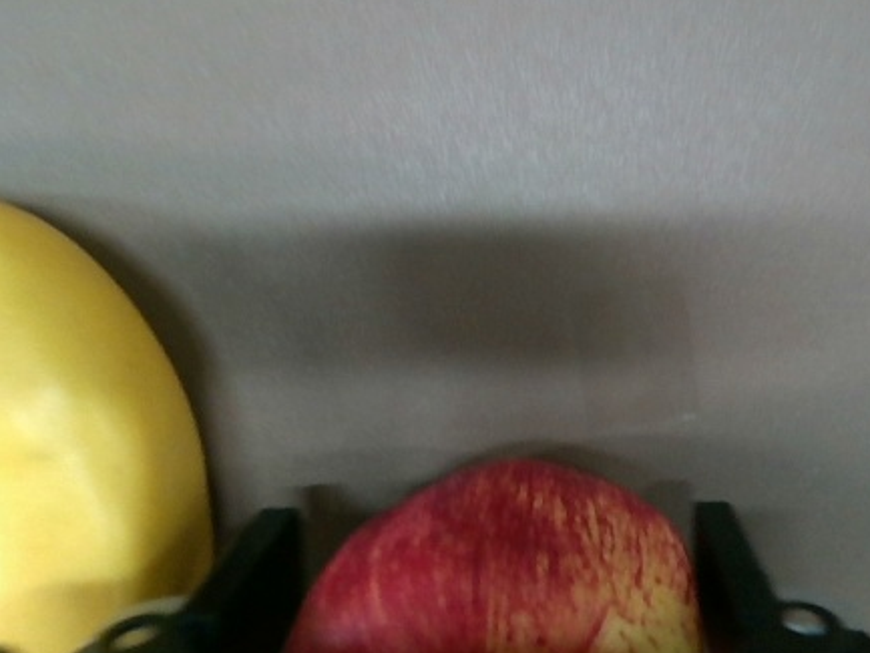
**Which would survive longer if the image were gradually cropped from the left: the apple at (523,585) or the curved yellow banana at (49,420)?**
The apple

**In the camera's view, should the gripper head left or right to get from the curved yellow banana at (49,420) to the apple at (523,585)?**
Right

